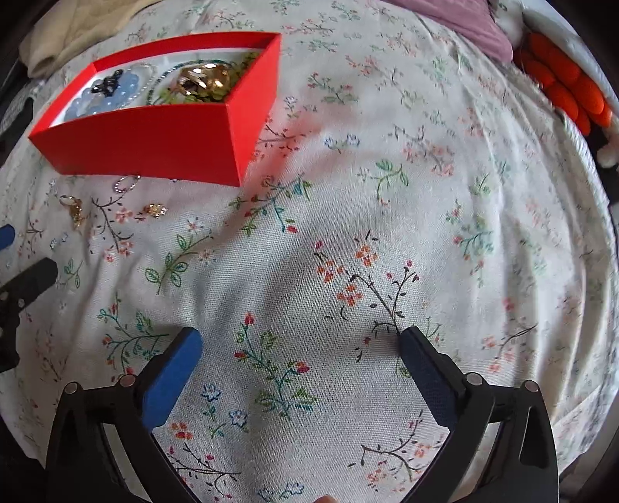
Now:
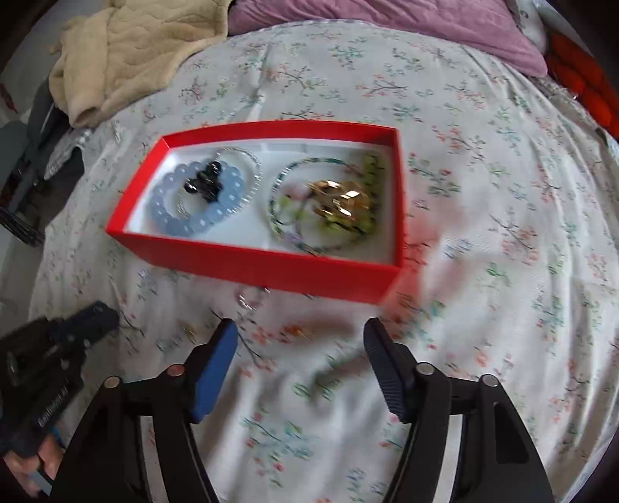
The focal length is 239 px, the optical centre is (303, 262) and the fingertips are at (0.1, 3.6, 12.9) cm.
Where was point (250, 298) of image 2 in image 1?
[124, 185]
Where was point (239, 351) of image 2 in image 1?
[104, 233]
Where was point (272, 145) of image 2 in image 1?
[171, 58]
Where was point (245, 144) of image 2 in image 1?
[152, 60]
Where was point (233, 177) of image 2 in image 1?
[132, 80]
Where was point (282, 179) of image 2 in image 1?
[166, 76]
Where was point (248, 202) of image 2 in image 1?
[136, 97]
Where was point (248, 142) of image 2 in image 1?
[154, 58]
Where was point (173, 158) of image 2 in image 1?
[96, 78]
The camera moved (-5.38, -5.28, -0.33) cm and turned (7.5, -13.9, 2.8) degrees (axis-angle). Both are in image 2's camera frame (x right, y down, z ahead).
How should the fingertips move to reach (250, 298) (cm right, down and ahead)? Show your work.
In image 1: (124, 185)
Lens distortion: too large to triangulate
Depth by eye ≈ 15.5 cm
Right of the camera = (x − centre x) × depth ÷ focal length = (250 − 303) × 15.5 ÷ 239 = -3.4 cm
Down from the camera = (y − centre y) × depth ÷ focal length = (298 − 262) × 15.5 ÷ 239 = 2.3 cm
From the fingertips = (right, down, depth) − fingertips = (-3.4, 2.3, 15.5) − (0.1, 3.6, 12.9) = (-3.5, -1.3, 2.6) cm
Between the fingers? no
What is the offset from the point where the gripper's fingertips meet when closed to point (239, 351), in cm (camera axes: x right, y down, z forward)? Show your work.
In image 1: (104, 233)
Lens distortion: too large to triangulate
Depth by eye ≈ 14.3 cm
Right of the camera ≈ -4.1 cm
Down from the camera ≈ 5.8 cm
From the fingertips = (right, down, depth) − fingertips = (-4.1, 5.8, 14.3) − (0.1, 3.6, 12.9) = (-4.2, 2.2, 1.4) cm
Between the fingers? no
